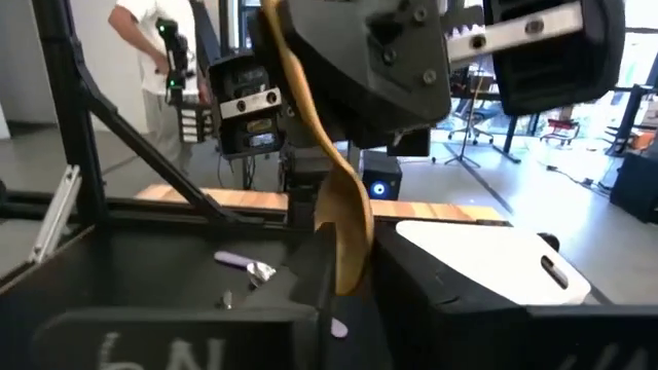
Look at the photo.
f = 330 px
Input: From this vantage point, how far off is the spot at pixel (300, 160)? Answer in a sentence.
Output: The spot at pixel (300, 160) sits about 20.1 inches away.
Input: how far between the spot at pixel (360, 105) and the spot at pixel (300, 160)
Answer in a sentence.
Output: That's roughly 15.8 inches.
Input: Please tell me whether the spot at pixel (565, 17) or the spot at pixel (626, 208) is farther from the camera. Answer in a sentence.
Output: The spot at pixel (626, 208) is deeper.
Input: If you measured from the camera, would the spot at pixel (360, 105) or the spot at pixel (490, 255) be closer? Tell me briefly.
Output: Closer: the spot at pixel (360, 105)
